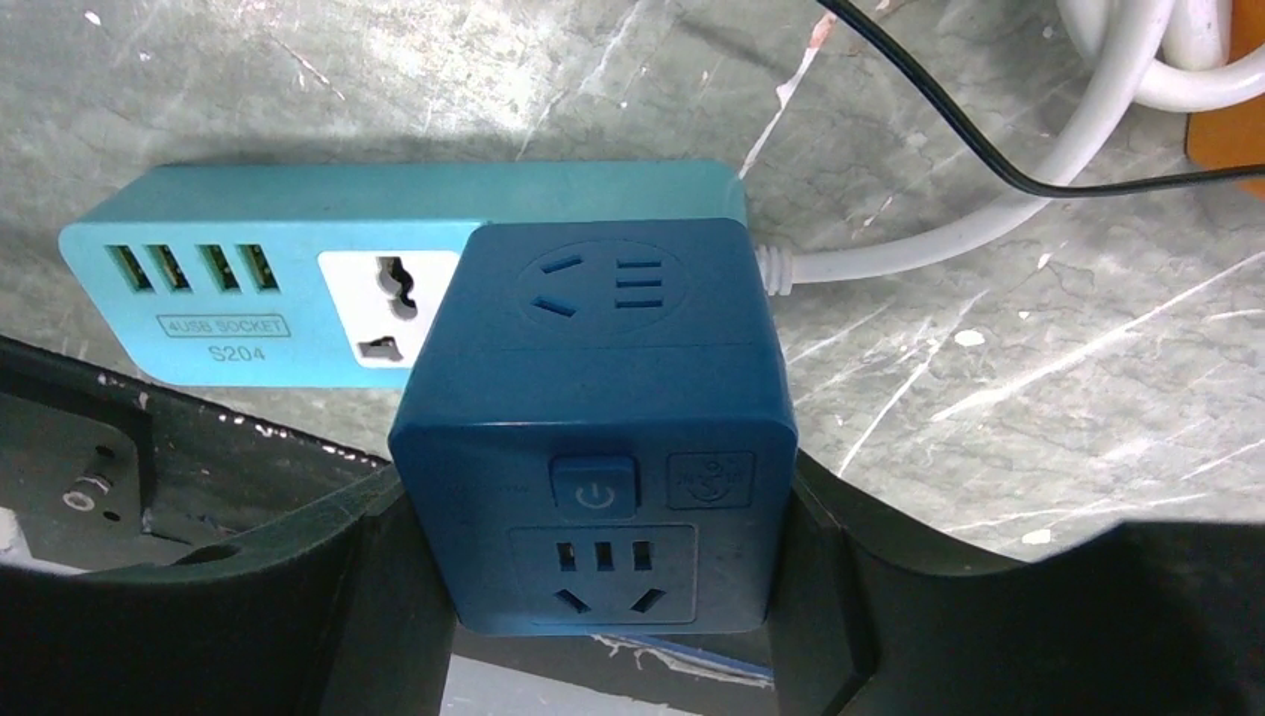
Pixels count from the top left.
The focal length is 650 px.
Project the centers of the dark blue cube plug adapter and the light blue power strip onto the image's horizontal axis. Which end of the resulting interval, left or right, comes from the light blue power strip? left
If a line-scan sensor read this frame column by column starting from the right edge, which would it capture first, the dark blue cube plug adapter or the light blue power strip? the dark blue cube plug adapter
Rotate this image 180 degrees: would the dark blue cube plug adapter then appear higher than the light blue power strip? yes
Would it be incorrect to say the light blue power strip sits farther from the lens than the dark blue cube plug adapter? no
If this photo were flipped upside down, would the dark blue cube plug adapter appear below the light blue power strip? no
